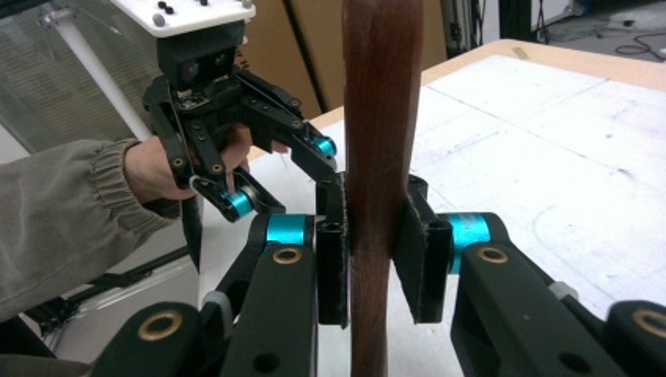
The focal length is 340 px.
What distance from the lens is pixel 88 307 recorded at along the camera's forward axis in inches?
56.90

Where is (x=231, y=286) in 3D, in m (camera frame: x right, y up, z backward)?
(-0.021, -0.021, -0.072)

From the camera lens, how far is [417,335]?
0.22m

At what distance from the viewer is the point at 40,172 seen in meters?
0.29

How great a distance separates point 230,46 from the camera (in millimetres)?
226

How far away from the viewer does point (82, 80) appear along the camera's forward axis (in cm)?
206.9

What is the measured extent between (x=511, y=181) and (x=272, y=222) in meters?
0.28

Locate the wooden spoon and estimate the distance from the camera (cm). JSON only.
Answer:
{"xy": [377, 118], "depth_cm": 7.5}

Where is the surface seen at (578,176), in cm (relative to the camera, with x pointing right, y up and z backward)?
(20.9, 1.0, -28.7)

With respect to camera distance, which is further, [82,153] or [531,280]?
[82,153]

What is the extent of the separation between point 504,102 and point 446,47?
6.181ft

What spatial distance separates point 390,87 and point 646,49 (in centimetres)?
236.5

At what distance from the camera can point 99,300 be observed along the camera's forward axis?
145.4cm

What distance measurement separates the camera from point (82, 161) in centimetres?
29.3

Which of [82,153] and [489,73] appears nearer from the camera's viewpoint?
[82,153]

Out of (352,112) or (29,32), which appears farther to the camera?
(29,32)

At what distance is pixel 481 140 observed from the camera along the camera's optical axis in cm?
37.5

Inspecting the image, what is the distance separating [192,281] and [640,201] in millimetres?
1412
